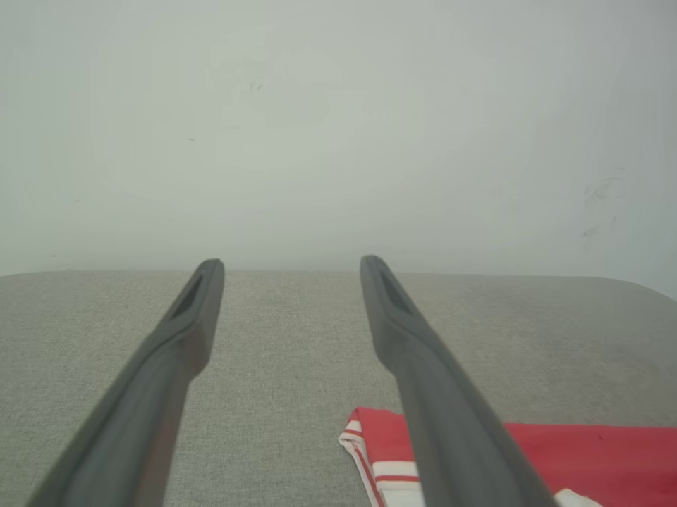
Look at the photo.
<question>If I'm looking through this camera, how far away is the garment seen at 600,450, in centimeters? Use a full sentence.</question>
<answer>The garment seen at 600,450 has a depth from the camera of 29.1 cm.</answer>
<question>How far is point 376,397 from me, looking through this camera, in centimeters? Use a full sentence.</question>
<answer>The z-distance from the camera to point 376,397 is 31.5 cm.</answer>
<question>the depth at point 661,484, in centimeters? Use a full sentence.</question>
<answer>From the viewpoint of this photo, point 661,484 is 27.2 cm away.</answer>
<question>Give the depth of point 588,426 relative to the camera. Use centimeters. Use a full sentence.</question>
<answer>In camera coordinates, point 588,426 has a depth of 31.3 cm.</answer>
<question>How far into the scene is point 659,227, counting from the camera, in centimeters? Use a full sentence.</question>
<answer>From the lens, point 659,227 is about 85.6 cm away.</answer>
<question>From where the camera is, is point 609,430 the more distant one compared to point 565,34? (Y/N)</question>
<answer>N</answer>
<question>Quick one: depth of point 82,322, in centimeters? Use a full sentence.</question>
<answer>Point 82,322 sits 35.8 cm from the camera.</answer>
